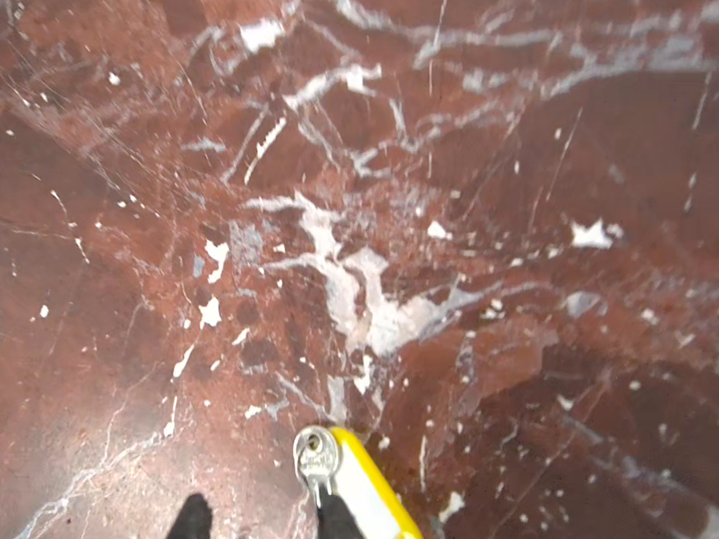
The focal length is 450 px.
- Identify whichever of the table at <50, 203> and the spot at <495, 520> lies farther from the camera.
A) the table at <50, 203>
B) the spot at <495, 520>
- A) the table at <50, 203>
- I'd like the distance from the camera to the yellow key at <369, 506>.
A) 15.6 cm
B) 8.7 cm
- A) 15.6 cm
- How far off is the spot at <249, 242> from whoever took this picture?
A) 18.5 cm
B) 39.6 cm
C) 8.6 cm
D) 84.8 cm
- A) 18.5 cm
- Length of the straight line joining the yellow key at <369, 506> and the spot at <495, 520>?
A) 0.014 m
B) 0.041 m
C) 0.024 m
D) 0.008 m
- B) 0.041 m
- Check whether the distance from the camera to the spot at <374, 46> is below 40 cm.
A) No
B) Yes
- B) Yes
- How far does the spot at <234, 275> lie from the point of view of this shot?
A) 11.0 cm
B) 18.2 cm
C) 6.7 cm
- B) 18.2 cm
